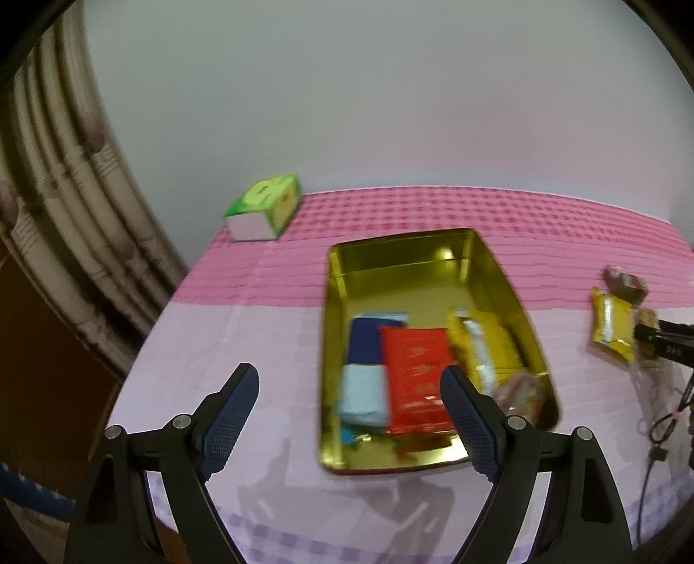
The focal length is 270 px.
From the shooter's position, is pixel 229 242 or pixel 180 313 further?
pixel 229 242

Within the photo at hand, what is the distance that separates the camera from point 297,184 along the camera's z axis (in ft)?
1.56

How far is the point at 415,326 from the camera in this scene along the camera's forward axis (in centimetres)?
26.3

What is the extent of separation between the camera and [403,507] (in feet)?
0.49

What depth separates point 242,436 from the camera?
212 mm

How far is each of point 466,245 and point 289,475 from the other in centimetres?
30.6

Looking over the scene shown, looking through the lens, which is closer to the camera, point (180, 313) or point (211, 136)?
point (180, 313)

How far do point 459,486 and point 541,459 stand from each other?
0.14 metres

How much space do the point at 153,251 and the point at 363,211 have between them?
67.3cm

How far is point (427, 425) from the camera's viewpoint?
5.95 inches

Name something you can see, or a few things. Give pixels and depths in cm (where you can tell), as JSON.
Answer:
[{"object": "gold tin", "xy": [404, 247], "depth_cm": 30.6}, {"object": "blue-and-light-blue packet", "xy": [365, 373], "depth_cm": 20.0}, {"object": "yellow packet", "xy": [482, 343], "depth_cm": 19.7}, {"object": "red packet", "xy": [414, 382], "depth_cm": 17.5}, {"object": "clear-wrapped snack", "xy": [523, 395]}, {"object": "green tissue box", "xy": [265, 208], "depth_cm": 38.7}]

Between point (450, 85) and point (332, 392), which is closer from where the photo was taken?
point (332, 392)

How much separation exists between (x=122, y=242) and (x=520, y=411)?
903 millimetres

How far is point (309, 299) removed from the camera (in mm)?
319

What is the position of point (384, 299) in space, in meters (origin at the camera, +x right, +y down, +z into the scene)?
(0.040, 0.007, 0.295)

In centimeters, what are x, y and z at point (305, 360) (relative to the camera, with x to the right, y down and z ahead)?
(-4.3, 6.8, 26.2)

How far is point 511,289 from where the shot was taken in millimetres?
212

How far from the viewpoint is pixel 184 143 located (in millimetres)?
462
